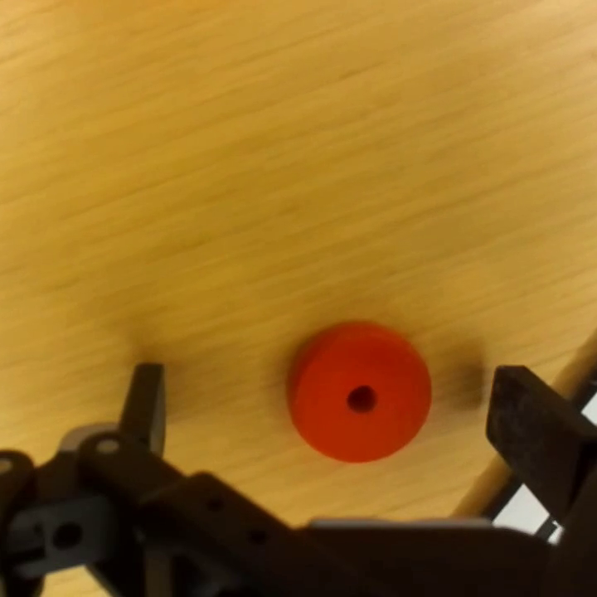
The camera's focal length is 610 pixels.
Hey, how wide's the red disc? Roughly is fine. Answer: Measured across, the red disc comes to 36 mm.
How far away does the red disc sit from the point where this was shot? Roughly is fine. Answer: The red disc is at a depth of 157 mm.
